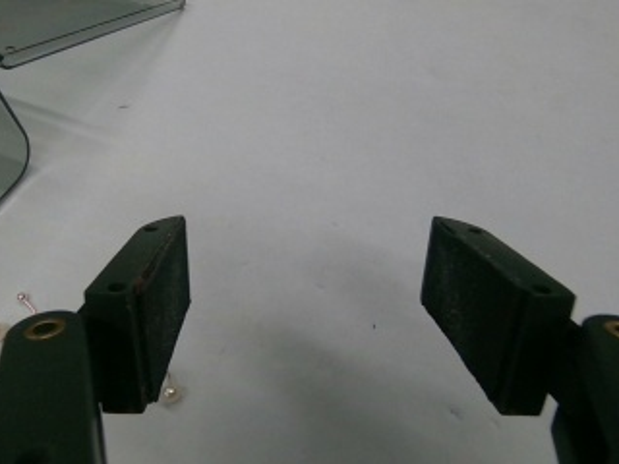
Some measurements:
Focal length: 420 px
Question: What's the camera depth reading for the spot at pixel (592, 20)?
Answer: 0.243 m

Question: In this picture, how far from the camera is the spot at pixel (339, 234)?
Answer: 0.155 m

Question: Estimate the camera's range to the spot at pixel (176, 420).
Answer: 0.117 m

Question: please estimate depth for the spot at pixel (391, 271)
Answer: 0.149 m

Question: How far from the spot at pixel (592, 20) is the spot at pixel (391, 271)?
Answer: 0.204 m

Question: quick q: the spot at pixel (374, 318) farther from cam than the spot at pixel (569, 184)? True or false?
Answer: False

